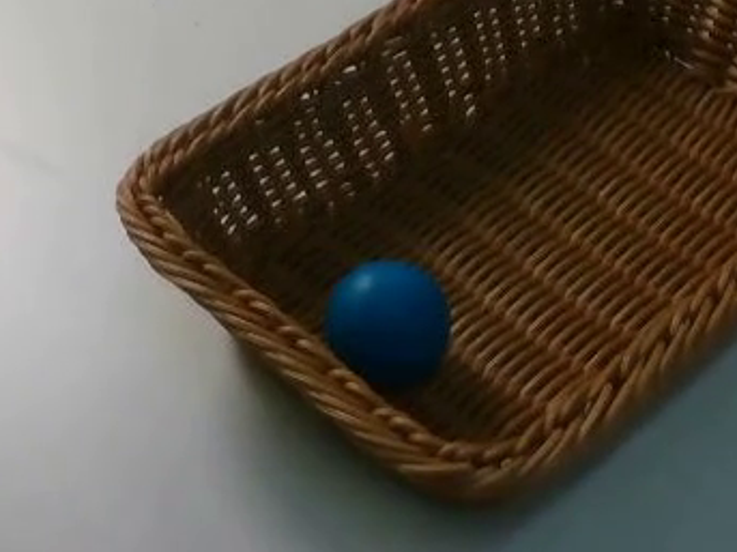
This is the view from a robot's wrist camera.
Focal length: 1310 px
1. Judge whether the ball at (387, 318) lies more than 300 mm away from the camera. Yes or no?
Yes.
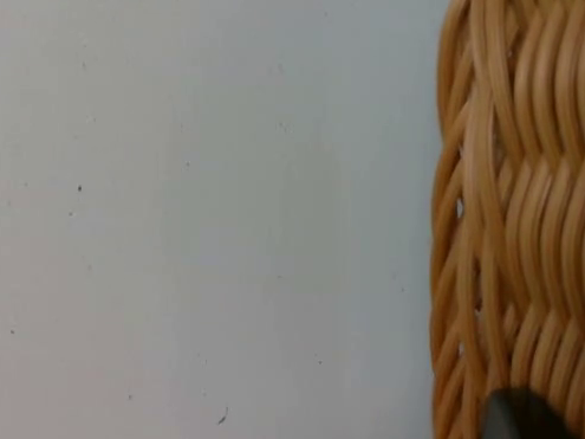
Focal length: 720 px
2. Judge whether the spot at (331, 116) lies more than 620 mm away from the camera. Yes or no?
No.
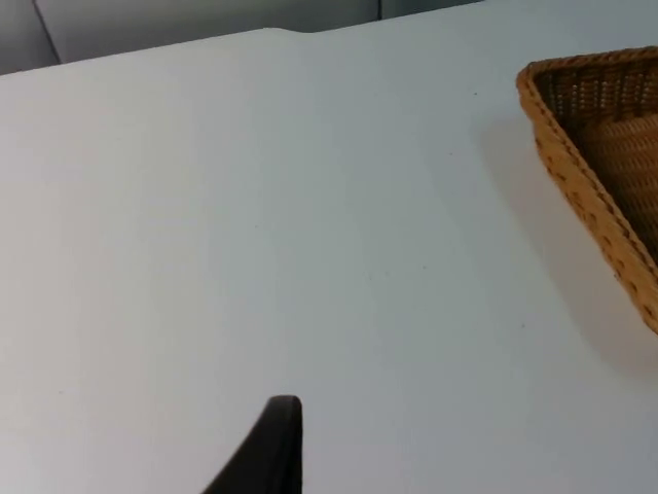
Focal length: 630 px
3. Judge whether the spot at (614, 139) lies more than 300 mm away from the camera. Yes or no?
Yes.
